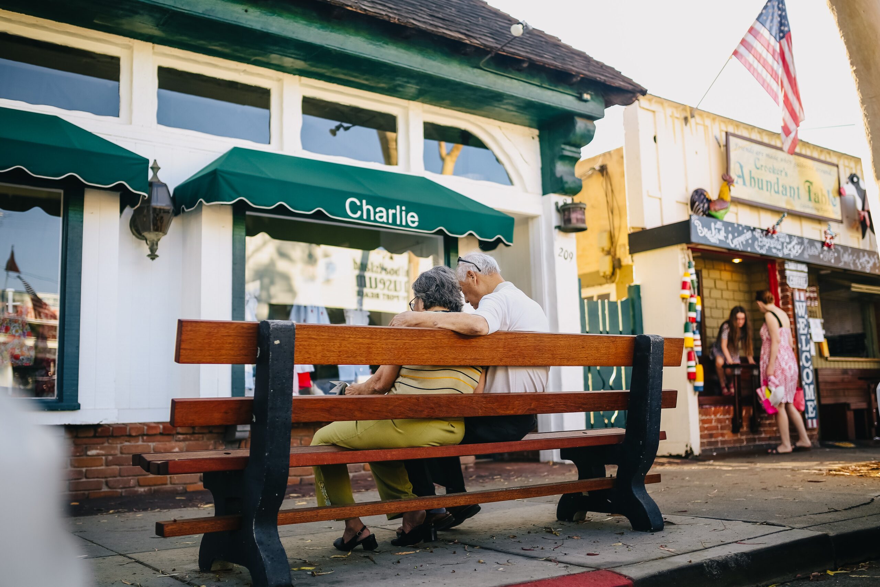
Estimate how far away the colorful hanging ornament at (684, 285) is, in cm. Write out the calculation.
Edges: (687, 272), (684, 299)
Physical span ≈ 37.4 cm
Apparent span = √((687 - 684)² + (299 - 272)²) = 27 px
Focal length ≈ 730 px
Depth = focal length × physical span / apparent span = 730 × 37.4 / 27 = 1011.2 cm
